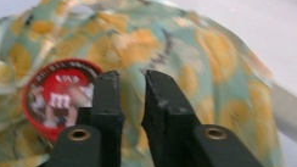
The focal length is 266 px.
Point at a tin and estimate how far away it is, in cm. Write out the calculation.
Position in the image: (57, 97)
Opposite edges: (33, 126), (85, 59)
Size in the image = sqrt((85 - 33)**2 + (126 - 59)**2) = 85 px
Actual size ~ 6.3 cm
Distance from the camera = focal length * actual size / size in the image = 266 * 6.3 / 85 = 19.7 cm
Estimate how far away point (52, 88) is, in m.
0.190
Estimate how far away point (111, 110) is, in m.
0.083
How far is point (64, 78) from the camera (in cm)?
19.4
